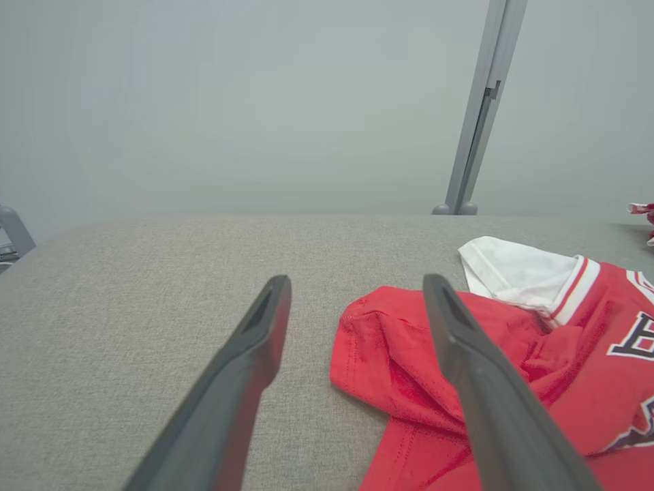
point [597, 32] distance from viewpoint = 57.1 cm.
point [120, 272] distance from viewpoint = 35.3 cm.
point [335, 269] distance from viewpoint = 34.4 cm.
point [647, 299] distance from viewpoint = 26.0 cm.
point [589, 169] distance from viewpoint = 71.8 cm.
